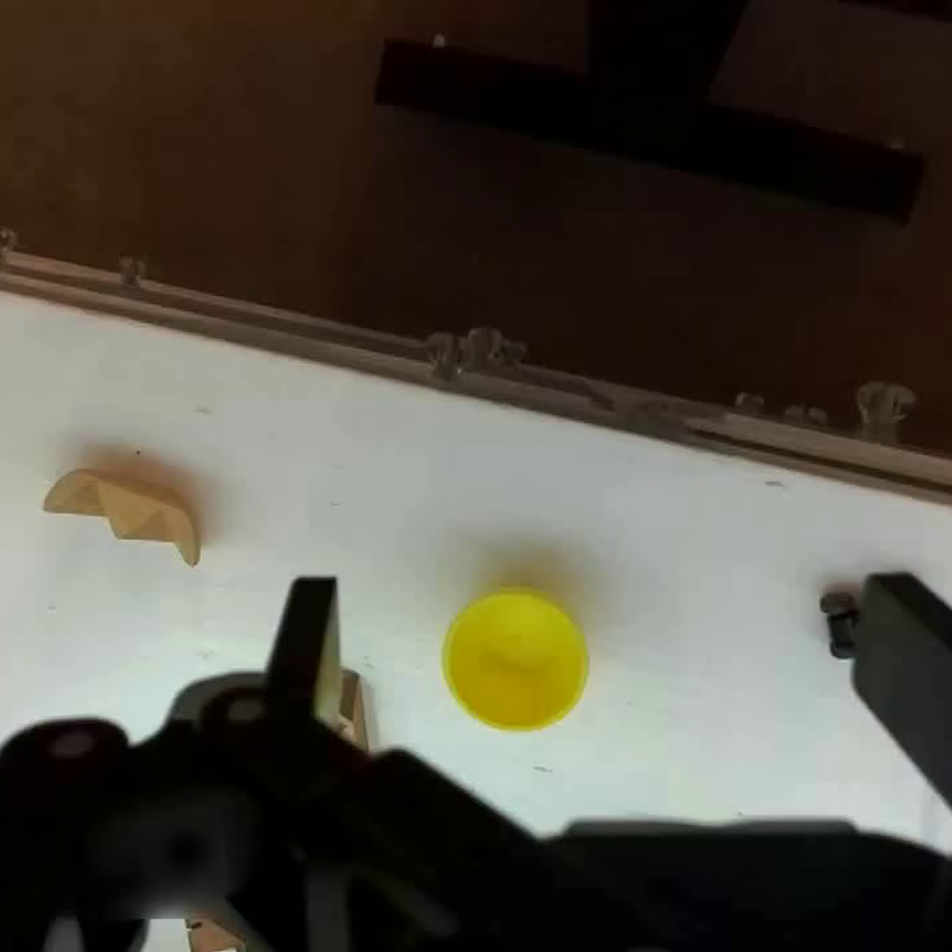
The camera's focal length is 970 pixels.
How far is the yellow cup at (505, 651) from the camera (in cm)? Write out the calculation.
Real size: about 5.9 cm
Edges: (463, 609), (566, 712)
Apparent size = sqrt((566 - 463)^2 + (712 - 609)^2) = 146 px
Depth = focal length * real size / apparent size = 970 * 5.9 / 146 = 39.2 cm
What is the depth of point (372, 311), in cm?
113.7
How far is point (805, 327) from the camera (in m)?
1.049
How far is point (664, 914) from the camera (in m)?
0.078
